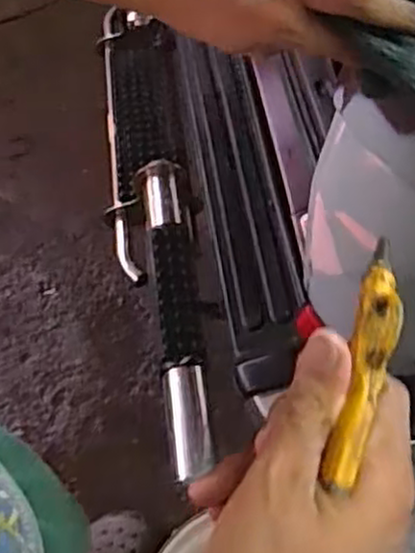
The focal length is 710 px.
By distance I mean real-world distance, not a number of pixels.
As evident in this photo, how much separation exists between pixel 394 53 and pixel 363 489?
224mm

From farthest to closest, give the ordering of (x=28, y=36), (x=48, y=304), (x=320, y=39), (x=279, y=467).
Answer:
(x=28, y=36) > (x=48, y=304) > (x=320, y=39) > (x=279, y=467)

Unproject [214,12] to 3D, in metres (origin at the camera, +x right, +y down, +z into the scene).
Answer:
(0.003, -0.156, 0.402)

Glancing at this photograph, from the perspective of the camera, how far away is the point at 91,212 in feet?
5.985

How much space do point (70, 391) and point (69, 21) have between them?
1.159m

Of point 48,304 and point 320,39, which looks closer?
point 320,39

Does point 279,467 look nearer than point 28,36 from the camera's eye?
Yes

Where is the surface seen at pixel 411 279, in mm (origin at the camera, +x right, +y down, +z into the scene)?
(155, 2, 537)

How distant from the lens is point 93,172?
188.3 cm

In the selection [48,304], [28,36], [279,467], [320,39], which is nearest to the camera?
[279,467]

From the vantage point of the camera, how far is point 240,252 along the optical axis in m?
1.099

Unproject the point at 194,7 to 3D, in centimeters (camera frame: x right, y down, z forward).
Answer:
(-0.9, -16.0, 40.3)

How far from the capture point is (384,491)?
30.4 cm

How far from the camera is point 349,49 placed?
39.0cm

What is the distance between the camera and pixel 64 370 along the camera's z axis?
162.9 cm

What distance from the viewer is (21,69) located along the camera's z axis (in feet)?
6.922

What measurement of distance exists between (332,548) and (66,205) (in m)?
1.635

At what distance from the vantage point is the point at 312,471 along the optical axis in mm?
296

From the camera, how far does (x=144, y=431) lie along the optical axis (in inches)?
60.35

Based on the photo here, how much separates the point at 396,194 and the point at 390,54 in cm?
14.7

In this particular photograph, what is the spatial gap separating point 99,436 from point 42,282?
40.1 centimetres

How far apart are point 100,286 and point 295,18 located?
1.379 metres
